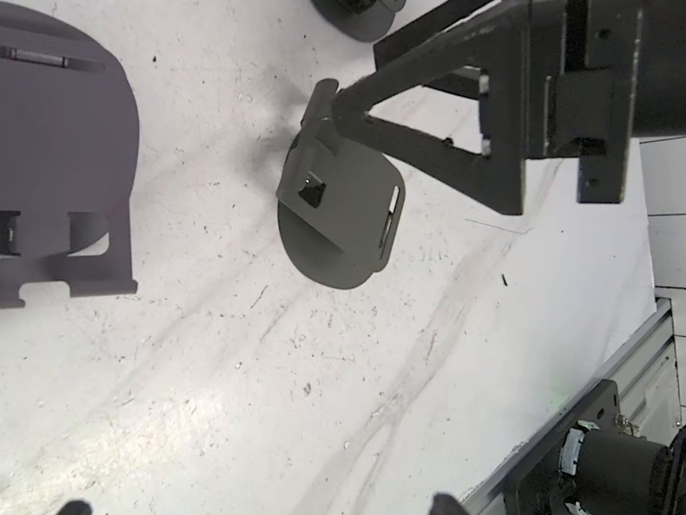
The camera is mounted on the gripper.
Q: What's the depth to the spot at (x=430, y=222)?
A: 34.8 cm
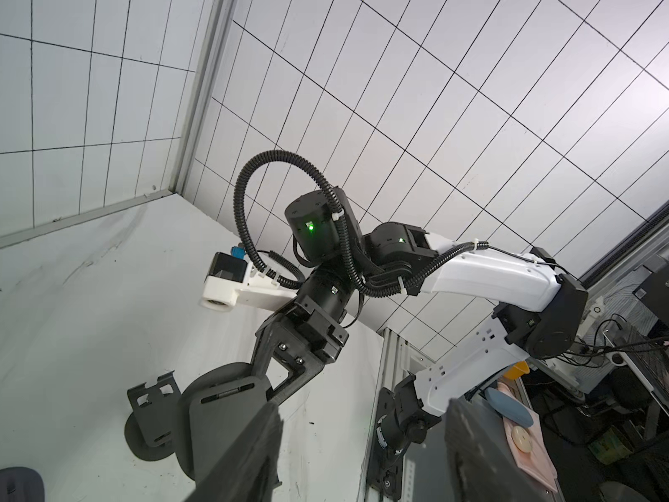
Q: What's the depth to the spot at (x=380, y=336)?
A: 80.5 cm
